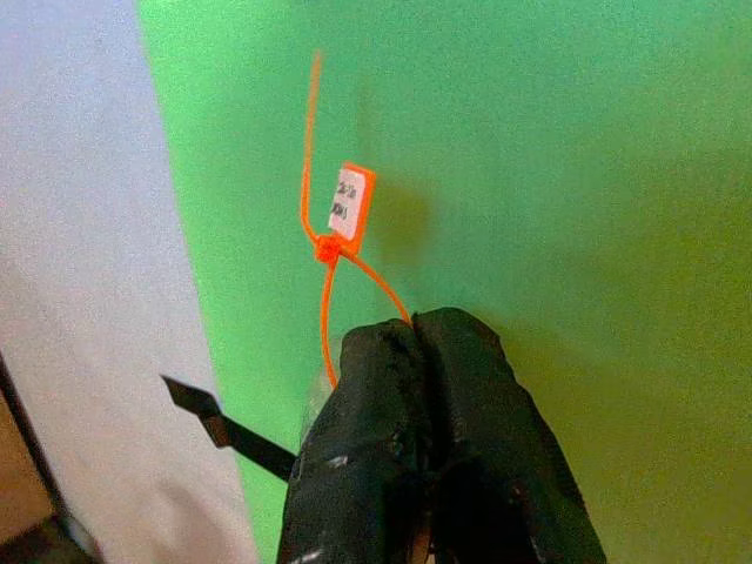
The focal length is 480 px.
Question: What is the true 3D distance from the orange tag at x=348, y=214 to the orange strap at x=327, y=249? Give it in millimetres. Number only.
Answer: 9

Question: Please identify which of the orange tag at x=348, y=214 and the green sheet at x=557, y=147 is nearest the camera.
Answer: green sheet

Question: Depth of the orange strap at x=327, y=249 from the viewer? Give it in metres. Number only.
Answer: 0.105

